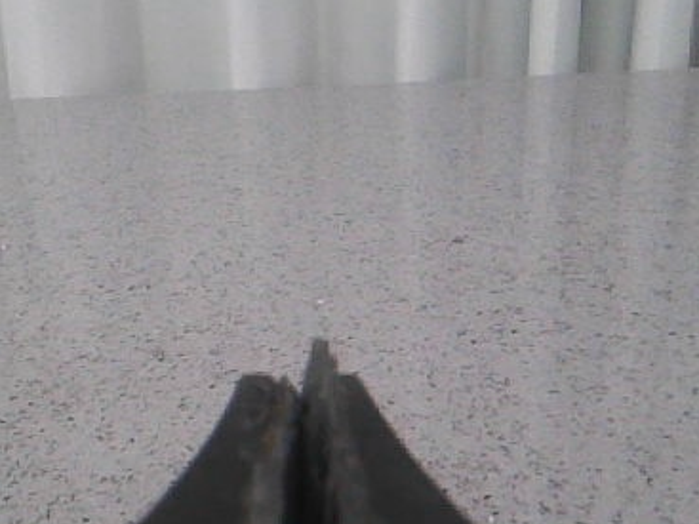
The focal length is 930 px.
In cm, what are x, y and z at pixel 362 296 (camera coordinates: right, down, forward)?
(0.5, 1.4, 37.6)

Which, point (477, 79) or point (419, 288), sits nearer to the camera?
point (419, 288)

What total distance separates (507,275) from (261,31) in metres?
0.393

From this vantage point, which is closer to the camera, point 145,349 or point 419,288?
point 145,349

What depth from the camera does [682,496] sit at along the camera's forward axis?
258 mm

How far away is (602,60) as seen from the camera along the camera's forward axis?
2.546ft

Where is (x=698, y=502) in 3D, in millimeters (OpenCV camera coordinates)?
(92, 63, 257)

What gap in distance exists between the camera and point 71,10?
69.3 centimetres

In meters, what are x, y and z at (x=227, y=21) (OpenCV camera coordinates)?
(-0.094, -0.186, 0.713)

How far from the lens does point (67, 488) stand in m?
0.265

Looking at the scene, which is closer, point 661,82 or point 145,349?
point 145,349

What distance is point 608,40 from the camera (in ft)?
2.528

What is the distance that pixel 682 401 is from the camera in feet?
0.991

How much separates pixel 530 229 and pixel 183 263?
6.35 inches

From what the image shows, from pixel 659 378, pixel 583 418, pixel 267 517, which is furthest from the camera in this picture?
pixel 659 378

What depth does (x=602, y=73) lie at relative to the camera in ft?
2.461

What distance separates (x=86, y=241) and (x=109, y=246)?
0.62 inches

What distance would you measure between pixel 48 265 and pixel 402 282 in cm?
15.8

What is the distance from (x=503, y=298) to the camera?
0.372m

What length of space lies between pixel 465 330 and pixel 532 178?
0.187 m

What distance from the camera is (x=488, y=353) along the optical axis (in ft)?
1.089

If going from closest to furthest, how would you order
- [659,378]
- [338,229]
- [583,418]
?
[583,418] → [659,378] → [338,229]

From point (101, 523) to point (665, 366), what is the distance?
0.190m
